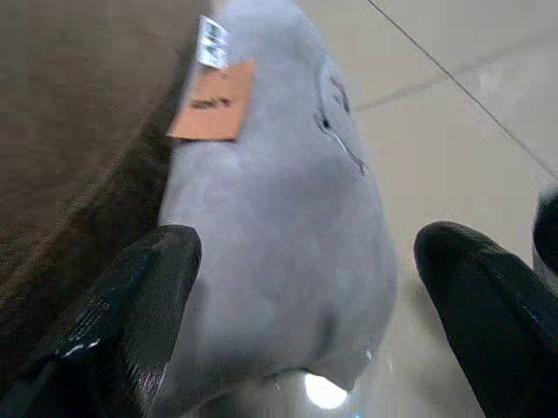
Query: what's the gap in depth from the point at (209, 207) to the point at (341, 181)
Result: 1.7 inches
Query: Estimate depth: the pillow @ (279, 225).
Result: 6.9 inches
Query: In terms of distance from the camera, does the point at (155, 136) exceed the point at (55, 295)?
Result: yes
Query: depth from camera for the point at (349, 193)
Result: 8.3 inches
